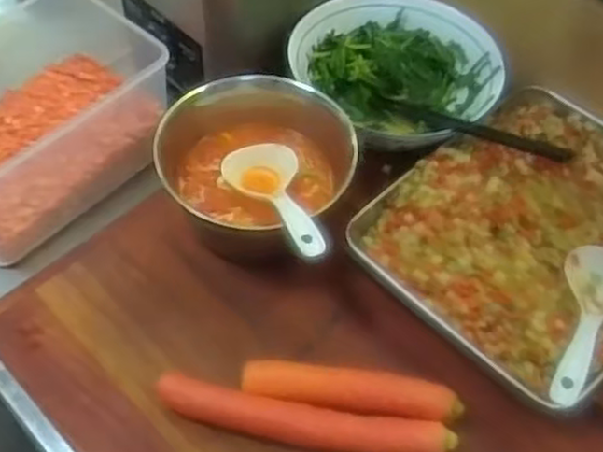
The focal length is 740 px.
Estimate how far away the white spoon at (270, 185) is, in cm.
65.0
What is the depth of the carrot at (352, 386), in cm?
61.4
